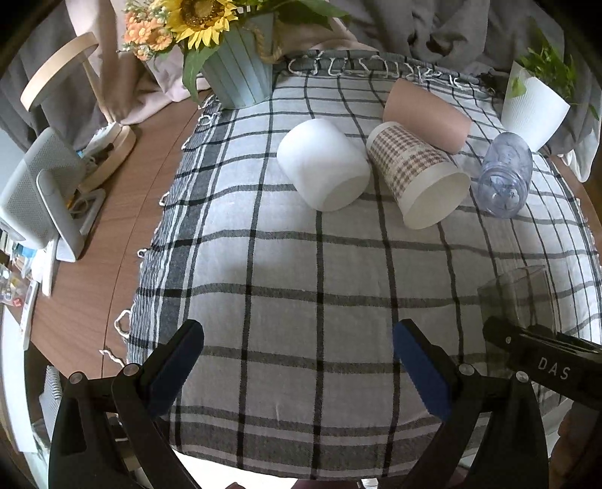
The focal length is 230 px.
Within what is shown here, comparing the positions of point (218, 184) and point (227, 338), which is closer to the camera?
point (227, 338)

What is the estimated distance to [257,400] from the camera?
152 millimetres

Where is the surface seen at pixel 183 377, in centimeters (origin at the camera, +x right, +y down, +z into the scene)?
(-4.8, 5.1, 7.9)

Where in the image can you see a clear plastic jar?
(505,174)

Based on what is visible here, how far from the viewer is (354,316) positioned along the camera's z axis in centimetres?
17.3

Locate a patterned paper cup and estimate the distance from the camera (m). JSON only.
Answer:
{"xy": [418, 174], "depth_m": 0.152}

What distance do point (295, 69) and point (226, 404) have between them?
1.765 ft

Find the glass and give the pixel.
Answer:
[517,296]

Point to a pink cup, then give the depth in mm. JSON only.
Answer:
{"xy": [427, 114], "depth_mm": 205}

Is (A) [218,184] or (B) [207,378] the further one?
(A) [218,184]

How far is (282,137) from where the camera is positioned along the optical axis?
0.896 feet

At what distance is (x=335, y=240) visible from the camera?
0.664ft

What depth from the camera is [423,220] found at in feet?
0.631

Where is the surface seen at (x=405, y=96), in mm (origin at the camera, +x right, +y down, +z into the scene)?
(127, -189, 205)

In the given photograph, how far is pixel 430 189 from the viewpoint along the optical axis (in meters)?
0.149

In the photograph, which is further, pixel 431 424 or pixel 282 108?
pixel 282 108

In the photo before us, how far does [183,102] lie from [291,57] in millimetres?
268

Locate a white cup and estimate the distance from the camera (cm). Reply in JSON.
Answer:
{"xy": [323, 163], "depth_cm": 16.9}

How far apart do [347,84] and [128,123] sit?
1.730 ft

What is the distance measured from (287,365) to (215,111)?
0.414m

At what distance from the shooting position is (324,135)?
17.2 centimetres

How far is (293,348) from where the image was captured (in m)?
0.167
